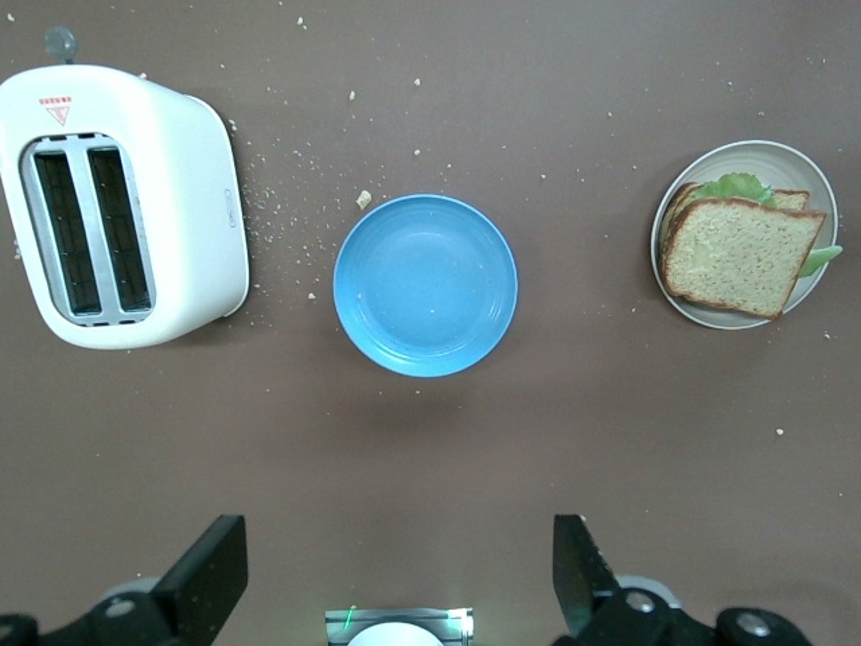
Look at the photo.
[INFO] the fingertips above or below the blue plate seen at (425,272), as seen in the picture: Below
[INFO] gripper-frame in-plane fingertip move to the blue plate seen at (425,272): Left 0.1cm, up 8.8cm
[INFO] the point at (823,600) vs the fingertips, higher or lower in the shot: Lower
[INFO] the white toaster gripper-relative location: Left 24.6cm, up 16.6cm, forward 26.7cm
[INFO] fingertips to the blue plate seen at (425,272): 42.9cm
